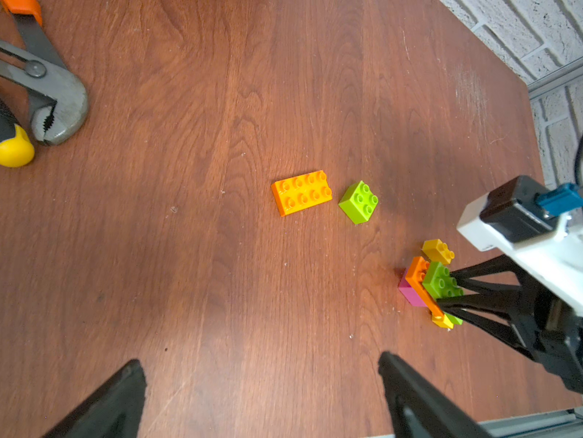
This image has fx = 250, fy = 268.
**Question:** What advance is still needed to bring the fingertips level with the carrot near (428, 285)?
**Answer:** 15.7 cm

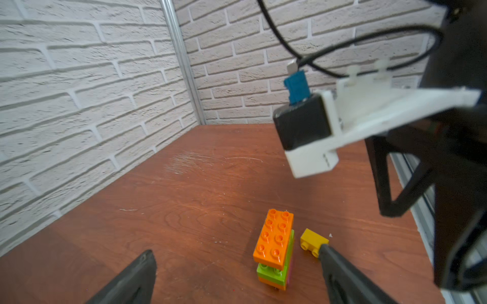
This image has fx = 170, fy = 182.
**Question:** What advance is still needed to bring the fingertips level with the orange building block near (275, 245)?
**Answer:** 6.3 cm

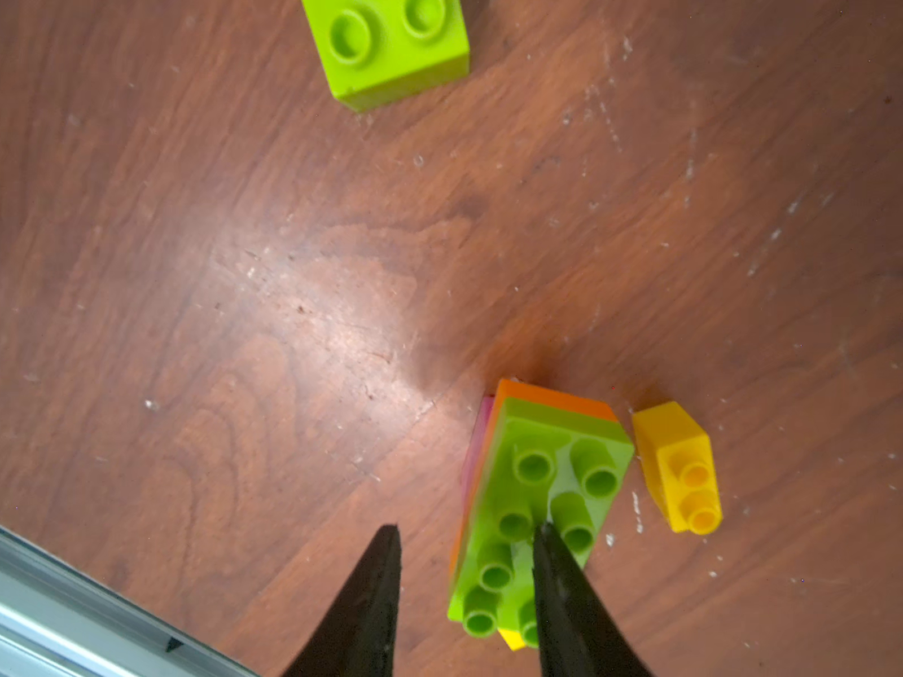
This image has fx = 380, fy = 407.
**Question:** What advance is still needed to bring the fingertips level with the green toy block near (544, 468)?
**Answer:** 0.6 cm

